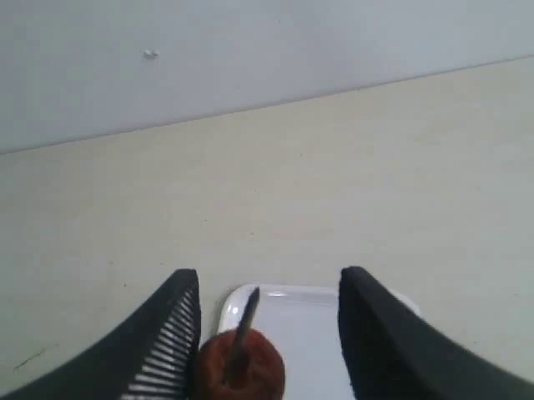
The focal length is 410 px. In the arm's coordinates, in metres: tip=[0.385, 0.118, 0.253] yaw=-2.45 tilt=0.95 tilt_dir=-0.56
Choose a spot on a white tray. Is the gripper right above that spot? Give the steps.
White tray: pixel (295, 317)
Going straight down, the gripper lands at: (393, 382)
Gap right in the picture ≈ -0.084 m
Gap up in the picture ≈ 0.058 m
Picture right, in the arm's axes = (cos(yaw), sin(yaw)) = (cos(-2.45), sin(-2.45)) = (-0.770, -0.638)
Picture up, in the arm's axes = (-sin(yaw), cos(yaw)) = (0.638, -0.770)
Move = gap right · picture right + gap up · picture up = -0.084 · (-0.770, -0.638) + 0.058 · (0.638, -0.770) = (0.102, 0.009) m
Target = tip + move = (0.385, 0.118) + (0.102, 0.009) = (0.487, 0.127) m
Distance to move = √(0.102² + 0.009²) = 0.102 m
Lined up (within 0.02 m)? 0.102 ≥ 0.02, so no
